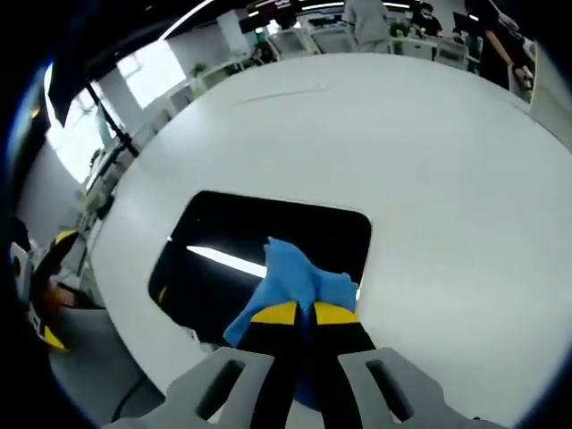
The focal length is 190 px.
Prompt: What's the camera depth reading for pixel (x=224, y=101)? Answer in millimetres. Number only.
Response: 497

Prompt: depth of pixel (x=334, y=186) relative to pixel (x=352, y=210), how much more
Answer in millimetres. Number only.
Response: 27

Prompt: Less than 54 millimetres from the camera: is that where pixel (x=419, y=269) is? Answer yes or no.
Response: No.

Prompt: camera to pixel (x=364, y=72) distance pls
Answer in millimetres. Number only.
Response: 386

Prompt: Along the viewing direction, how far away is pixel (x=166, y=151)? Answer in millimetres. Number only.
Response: 407

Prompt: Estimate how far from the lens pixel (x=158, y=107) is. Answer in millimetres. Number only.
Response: 3001

